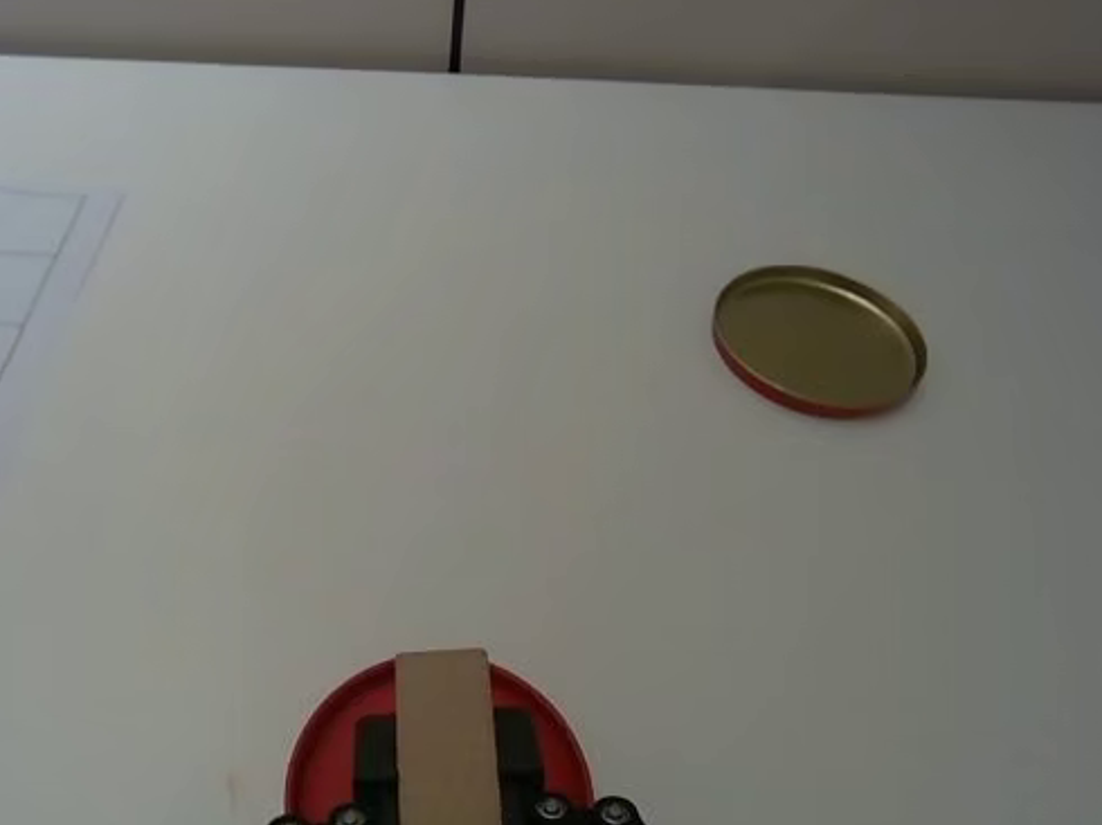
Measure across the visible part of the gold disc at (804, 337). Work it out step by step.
Real span ≈ 7.0 cm
Endpoints: (715, 308), (922, 377)
Apparent span = √((922 - 715)² + (377 - 308)²) = 218 px
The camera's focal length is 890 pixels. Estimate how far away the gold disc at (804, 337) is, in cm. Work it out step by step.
Distance = focal length · real span / apparent span = 890 · 7.0 / 218 = 28.6 cm
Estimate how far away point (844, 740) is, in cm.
23.0
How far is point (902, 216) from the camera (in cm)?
33.1
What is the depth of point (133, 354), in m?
0.27
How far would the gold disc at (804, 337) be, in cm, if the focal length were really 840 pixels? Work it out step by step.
Distance = focal length · real span / apparent span = 840 · 7.0 / 218 = 27.0 cm
